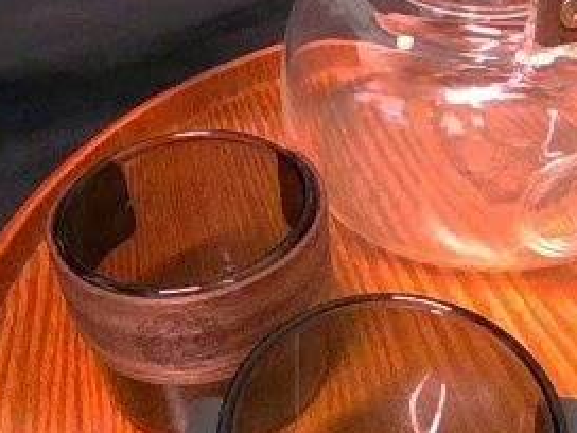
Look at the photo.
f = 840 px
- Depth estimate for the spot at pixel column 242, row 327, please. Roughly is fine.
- 20 centimetres.
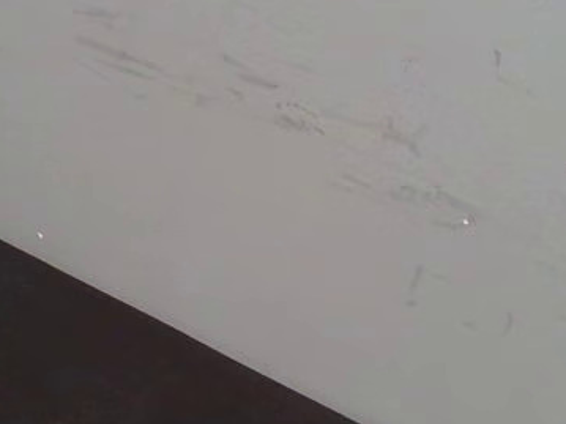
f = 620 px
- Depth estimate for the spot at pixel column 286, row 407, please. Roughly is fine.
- 40 centimetres.
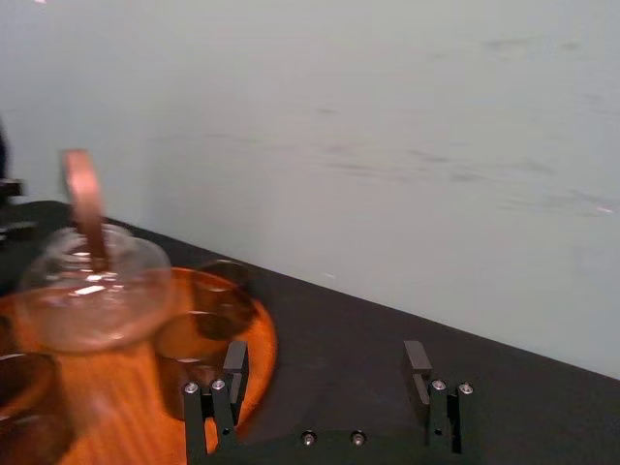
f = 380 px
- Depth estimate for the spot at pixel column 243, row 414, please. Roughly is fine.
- 29 centimetres.
